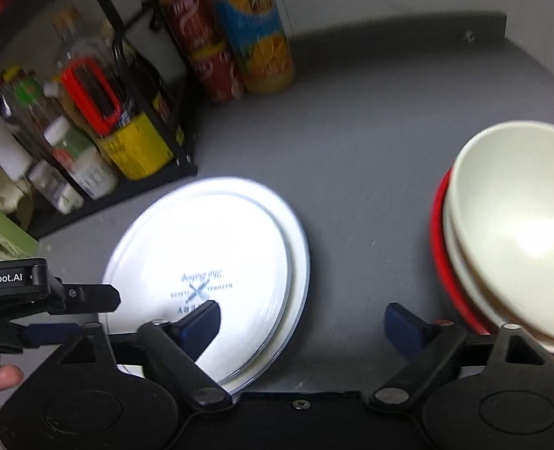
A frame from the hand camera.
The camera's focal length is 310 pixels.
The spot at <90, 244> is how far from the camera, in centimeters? roughly 37.3 centimeters
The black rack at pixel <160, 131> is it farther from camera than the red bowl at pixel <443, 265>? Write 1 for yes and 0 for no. 1
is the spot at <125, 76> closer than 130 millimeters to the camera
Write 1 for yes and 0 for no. 0
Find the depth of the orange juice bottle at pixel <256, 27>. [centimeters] roughly 33.1 centimeters
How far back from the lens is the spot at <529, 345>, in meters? roughly 0.062 meters
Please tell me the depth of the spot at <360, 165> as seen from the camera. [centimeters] roughly 30.4 centimeters
